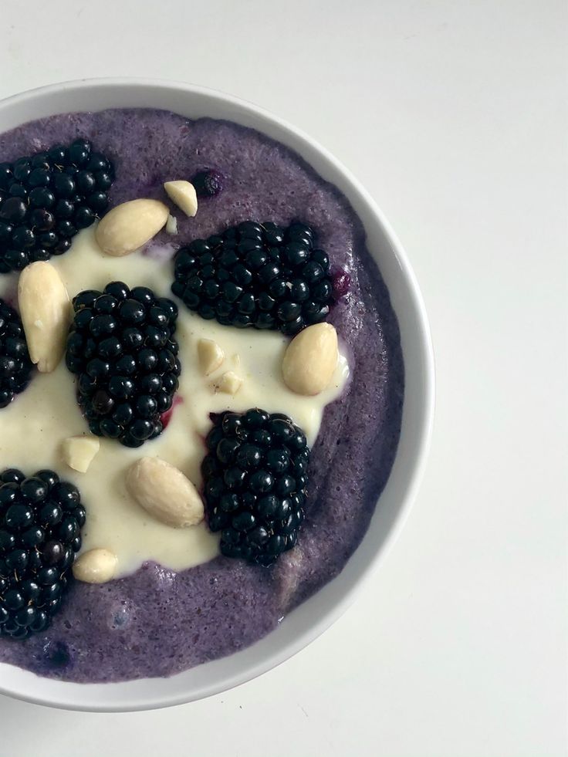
[request] Do you know how wide the blackberry at (256, 278) is (centimetres)? Number only.
[reply] 2.0
[request] Any idea how wide the whole almond at (44, 314) is (centimetres)? Number only.
[reply] 1.0
[request] Roughly how long would you say the whole almond at (44, 314) is (centimetres)? Number only.
[reply] 2.2
[request] So how far away from us is the whole almond at (44, 314) in this picture (centimetres)? Number only.
[reply] 19.0
[request] Report the longest visible dimension of the blackberry at (256, 278). In centimetres, please. Number only.
[reply] 3.1
